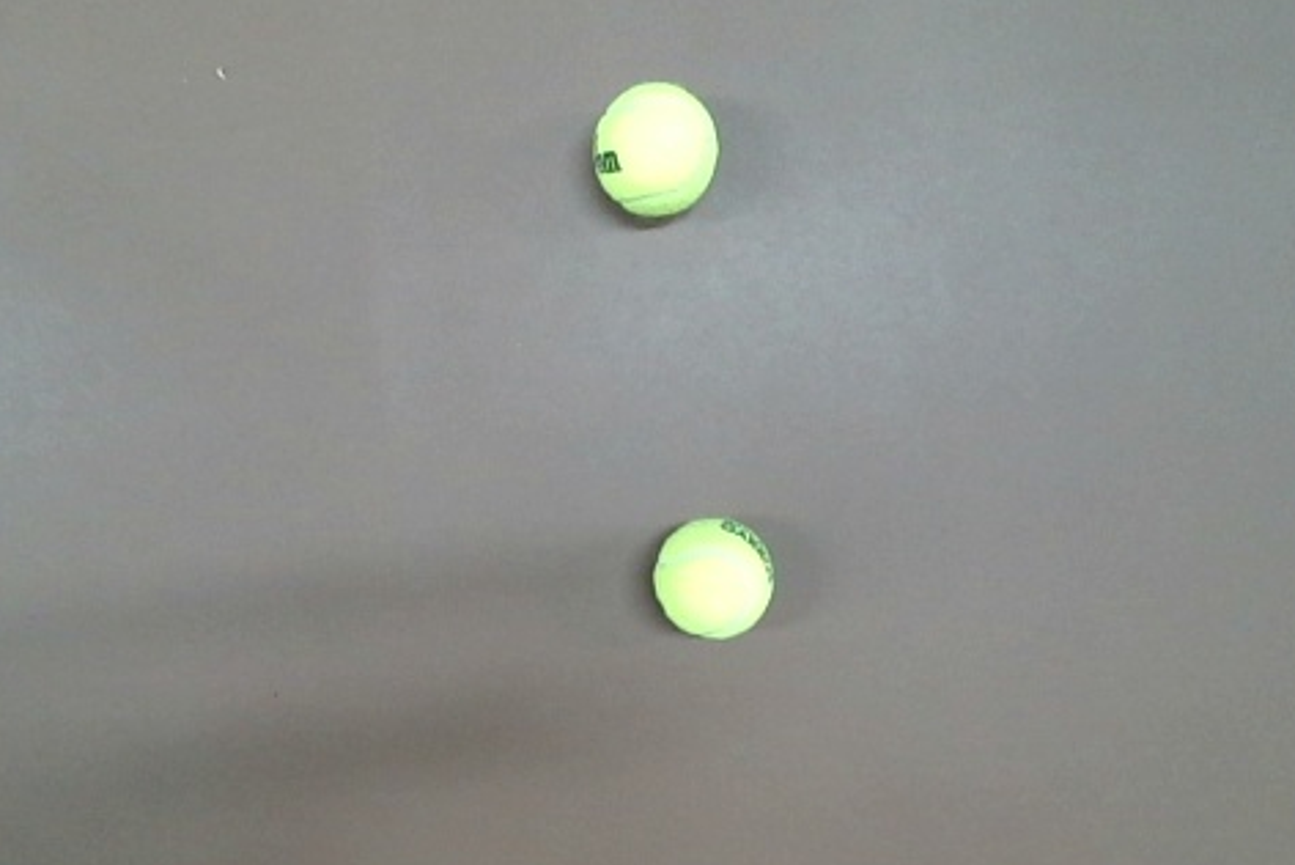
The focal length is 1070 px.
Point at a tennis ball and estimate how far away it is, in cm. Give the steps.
Pixel: (654, 133)
Opposite edges: (655, 83), (655, 218)
Size in pixels = 218 - 83 = 135 px
Real size ≈ 6.8 cm
Depth = focal length · real size / size in pixels = 1070 · 6.8 / 135 = 53.9 cm
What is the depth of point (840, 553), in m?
0.636
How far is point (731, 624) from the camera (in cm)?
59.0
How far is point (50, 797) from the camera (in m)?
0.673
